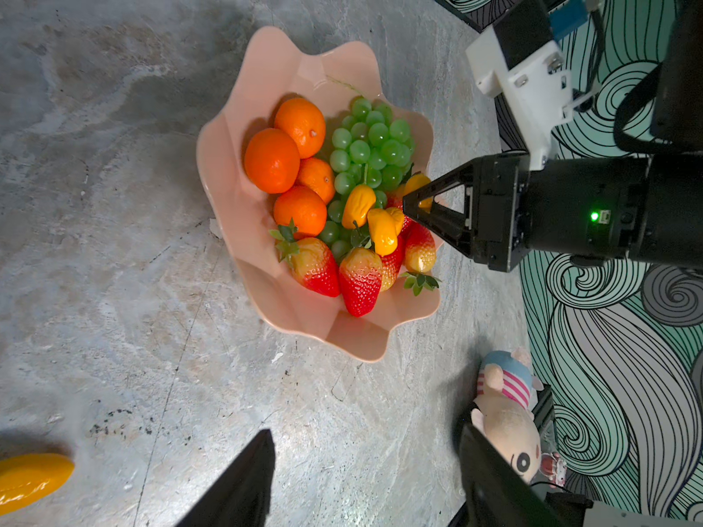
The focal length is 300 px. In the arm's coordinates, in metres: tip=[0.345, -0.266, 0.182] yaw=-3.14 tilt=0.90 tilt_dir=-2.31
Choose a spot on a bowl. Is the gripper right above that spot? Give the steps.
Bowl: at (235, 218)
Going straight down, the gripper lands at: (216, 371)
Error right in the image ≈ -0.006 m (measured in the arm's xy plane; from this camera angle, the point appears right of the landing spot)
Error up in the image ≈ 0.099 m
Image right, in the arm's axes = (cos(yaw), sin(yaw)) = (cos(-3.14), sin(-3.14)) = (-1.000, -0.002)
Image up, in the arm's axes = (-sin(yaw), cos(yaw)) = (0.002, -1.000)
Move = error right * image right + error up * image up = -0.006 * (-1.000, -0.002) + 0.099 * (0.002, -1.000) = (0.006, -0.099) m
New position = tip + move = (0.345, -0.266) + (0.006, -0.099) = (0.351, -0.365) m
Distance to move = sqrt(0.006^2 + (-0.099)^2) = 0.099 m
Lined up (within 0.02 m)? 0.099 >= 0.02, so no
